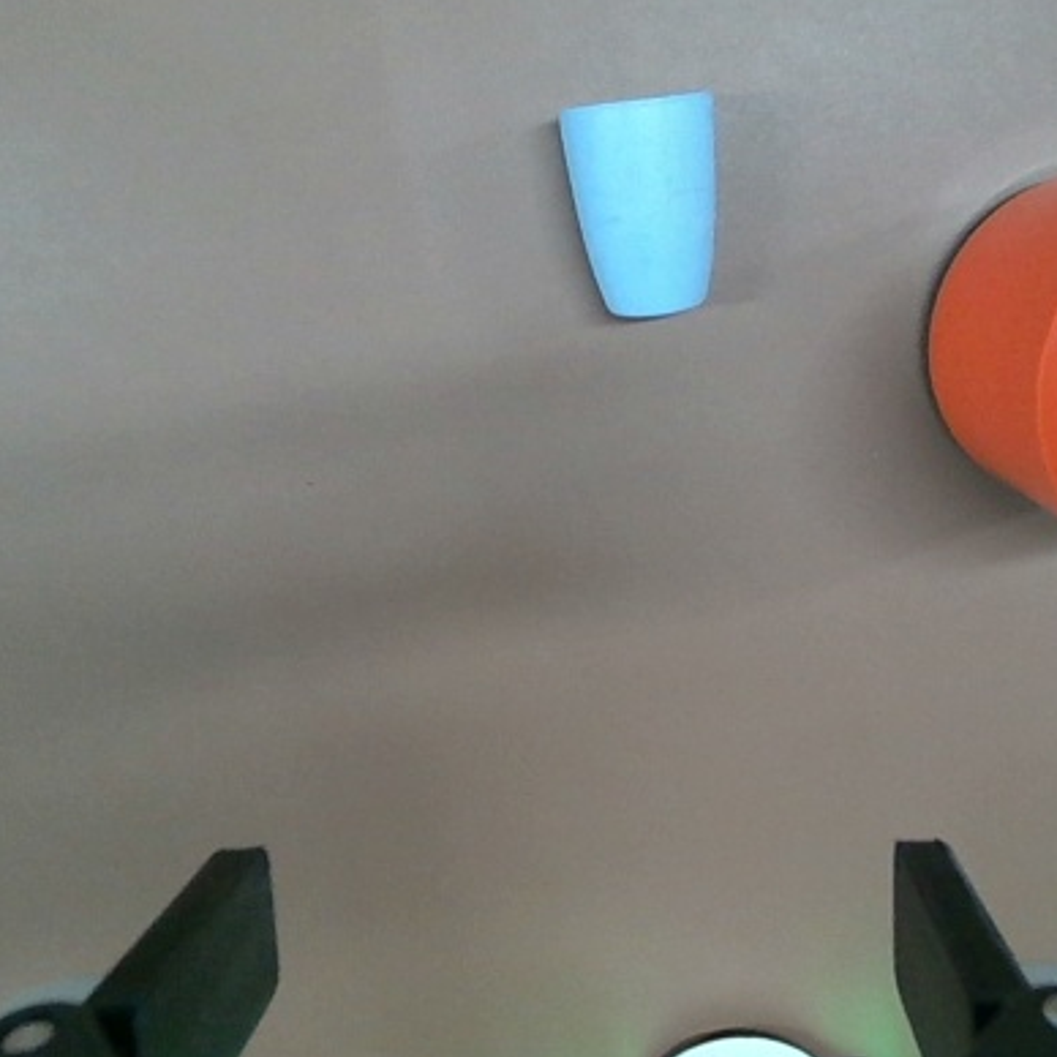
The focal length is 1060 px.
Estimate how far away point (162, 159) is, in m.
0.561
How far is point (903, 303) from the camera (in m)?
0.588
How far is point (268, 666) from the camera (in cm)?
63.6
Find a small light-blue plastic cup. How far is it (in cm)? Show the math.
Location: (638, 156)
Endpoints: (635, 102), (661, 316)
Size in the image = √((661 - 635)² + (316 - 102)²) = 216 px
Physical size ≈ 10.8 cm
Distance from the camera = focal length × physical size / size in the image = 1060 × 10.8 / 216 = 53.0 cm
